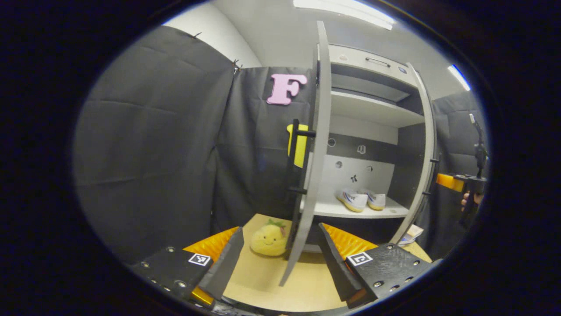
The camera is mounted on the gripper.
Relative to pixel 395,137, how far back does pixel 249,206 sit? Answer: 39.6 centimeters
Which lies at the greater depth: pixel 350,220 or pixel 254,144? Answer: Pixel 254,144
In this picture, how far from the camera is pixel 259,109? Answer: 97.9 centimeters
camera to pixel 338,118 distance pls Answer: 70.8 centimeters
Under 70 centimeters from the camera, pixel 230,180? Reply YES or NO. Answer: NO
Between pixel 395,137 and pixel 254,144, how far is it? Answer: 96.5 centimeters
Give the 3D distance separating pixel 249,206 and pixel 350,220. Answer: 75.0 centimeters
